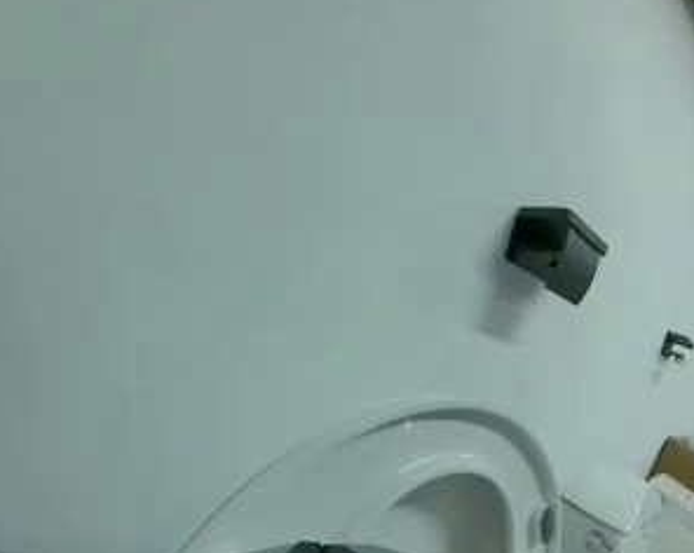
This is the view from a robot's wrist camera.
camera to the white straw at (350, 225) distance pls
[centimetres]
No white straw in view
What's the distance from my viewpoint to the raised seat at (477, 472)? [centimetres]
Around 20.4 cm
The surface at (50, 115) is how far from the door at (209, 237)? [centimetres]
Door not visible
